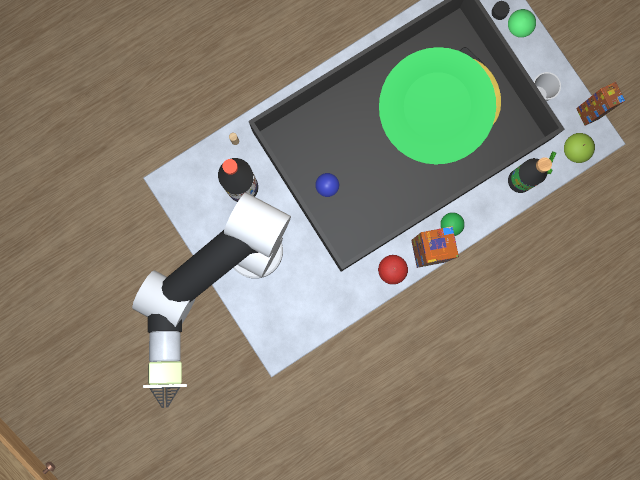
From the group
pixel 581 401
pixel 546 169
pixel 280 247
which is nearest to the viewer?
pixel 546 169

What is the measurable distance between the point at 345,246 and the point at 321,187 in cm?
15.5

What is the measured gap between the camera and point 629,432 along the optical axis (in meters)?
2.65

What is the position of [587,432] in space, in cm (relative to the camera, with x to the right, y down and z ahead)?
(80.9, 58.2, 264.9)

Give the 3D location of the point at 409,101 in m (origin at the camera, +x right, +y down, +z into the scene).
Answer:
(0.208, -0.323, 2.039)

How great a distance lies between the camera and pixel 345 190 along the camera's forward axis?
2099mm

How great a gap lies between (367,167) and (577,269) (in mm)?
934

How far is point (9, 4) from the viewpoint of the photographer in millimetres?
2761

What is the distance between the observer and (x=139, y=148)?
8.931 ft

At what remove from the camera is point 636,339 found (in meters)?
2.67

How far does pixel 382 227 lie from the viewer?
2.09 metres

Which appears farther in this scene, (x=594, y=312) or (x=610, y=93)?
(x=594, y=312)

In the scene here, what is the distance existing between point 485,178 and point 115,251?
4.078ft

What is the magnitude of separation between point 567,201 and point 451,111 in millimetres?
840

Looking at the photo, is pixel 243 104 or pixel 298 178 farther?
pixel 243 104

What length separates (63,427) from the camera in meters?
2.65

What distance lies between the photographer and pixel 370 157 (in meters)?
2.11
